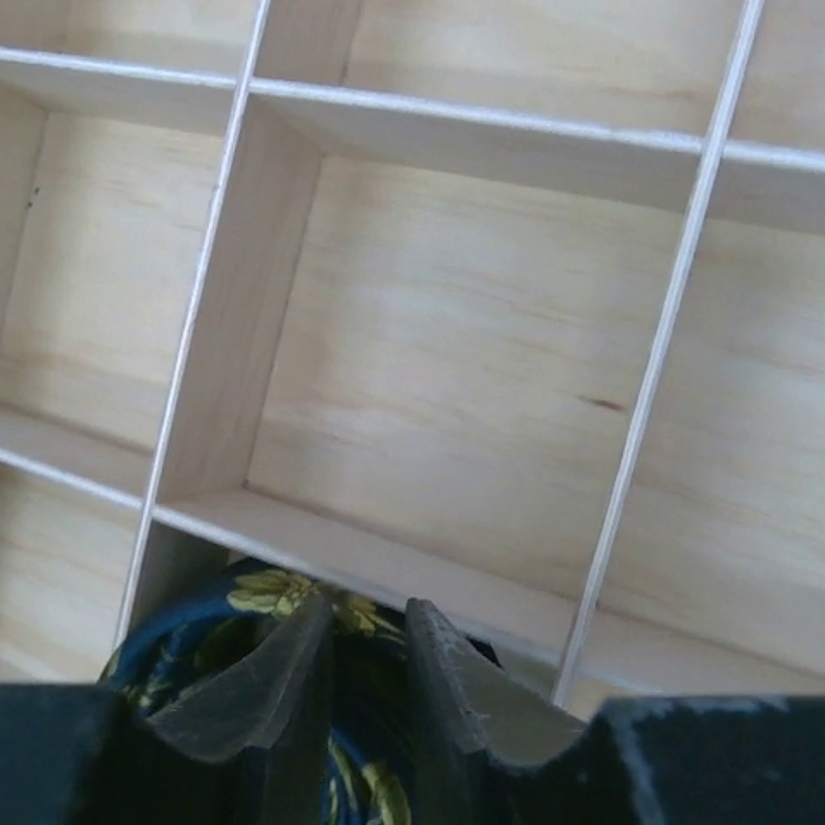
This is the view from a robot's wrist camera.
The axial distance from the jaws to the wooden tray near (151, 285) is 13.1 centimetres.
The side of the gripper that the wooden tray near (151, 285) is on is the left.
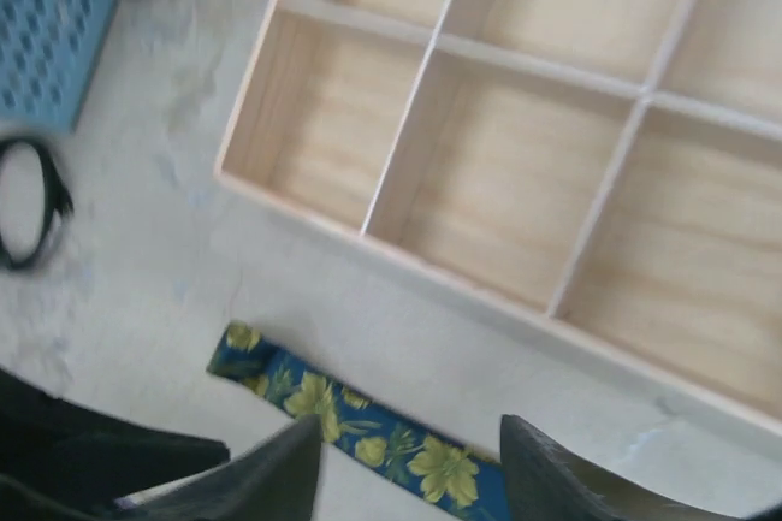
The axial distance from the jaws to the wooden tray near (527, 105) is 20.7 centimetres.
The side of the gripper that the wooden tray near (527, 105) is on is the right.
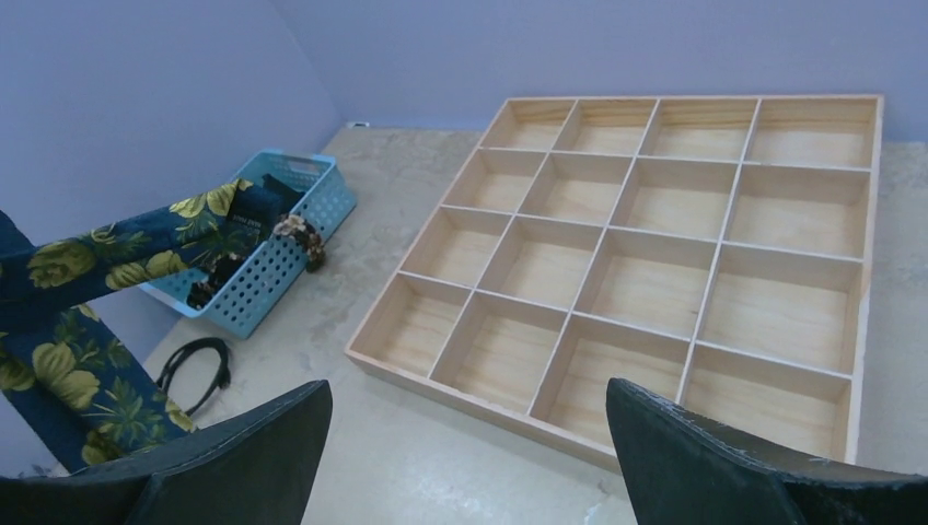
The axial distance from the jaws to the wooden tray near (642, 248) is 30.0 centimetres.
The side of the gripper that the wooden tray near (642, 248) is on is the right.
